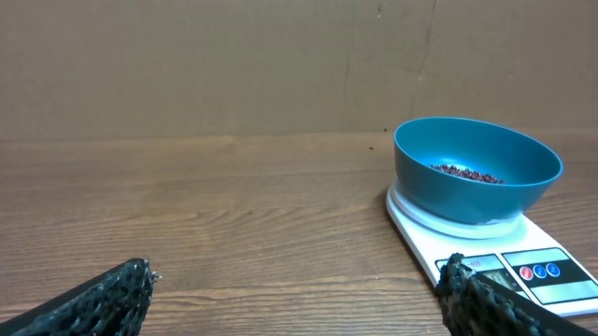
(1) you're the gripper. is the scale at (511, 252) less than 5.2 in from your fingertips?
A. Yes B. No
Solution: B. No
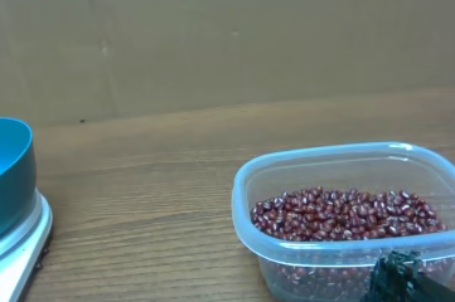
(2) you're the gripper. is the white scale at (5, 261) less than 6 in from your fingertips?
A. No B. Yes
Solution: A. No
